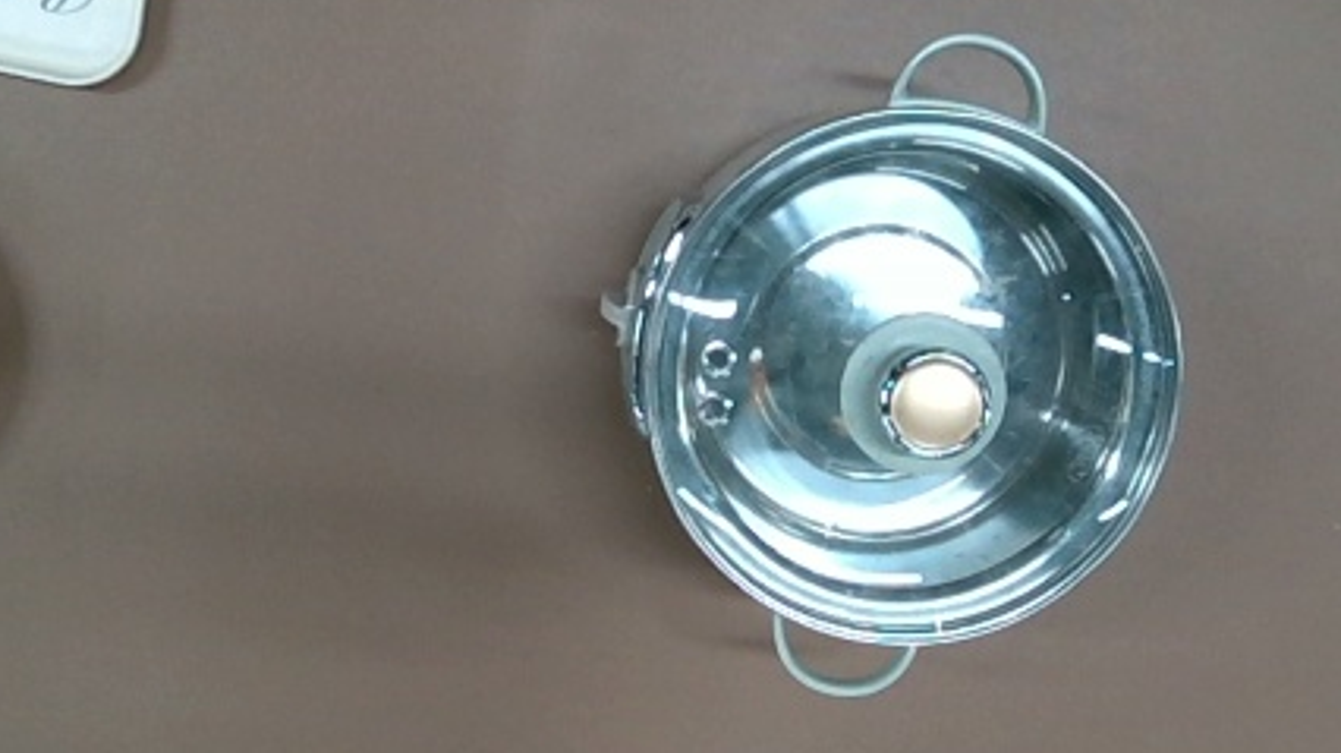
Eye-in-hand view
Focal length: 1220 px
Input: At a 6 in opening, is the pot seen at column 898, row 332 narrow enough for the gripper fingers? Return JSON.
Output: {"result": false}
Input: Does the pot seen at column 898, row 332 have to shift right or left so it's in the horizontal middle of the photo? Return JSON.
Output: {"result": "left"}
